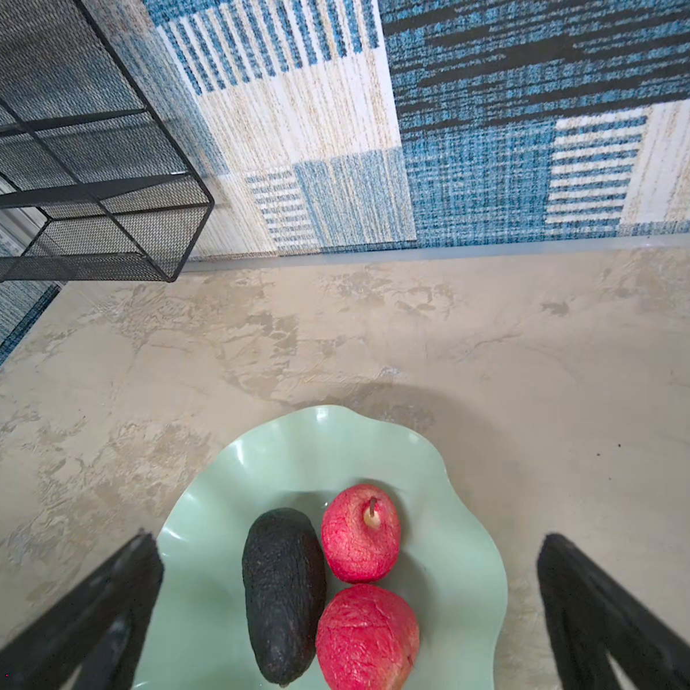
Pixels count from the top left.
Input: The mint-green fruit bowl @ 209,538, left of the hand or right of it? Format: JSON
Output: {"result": "left"}
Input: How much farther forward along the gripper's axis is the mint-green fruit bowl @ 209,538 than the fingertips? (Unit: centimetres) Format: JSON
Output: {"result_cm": 13.4}
